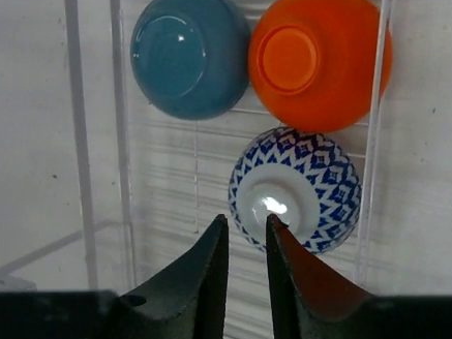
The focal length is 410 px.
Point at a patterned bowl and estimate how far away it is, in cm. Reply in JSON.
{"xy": [293, 174], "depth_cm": 30.4}
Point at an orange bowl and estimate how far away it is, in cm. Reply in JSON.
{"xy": [313, 41], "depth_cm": 26.0}
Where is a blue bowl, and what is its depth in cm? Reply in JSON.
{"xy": [189, 37], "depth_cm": 31.7}
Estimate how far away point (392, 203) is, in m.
0.37
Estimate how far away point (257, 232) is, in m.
0.32
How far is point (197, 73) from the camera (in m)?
0.32
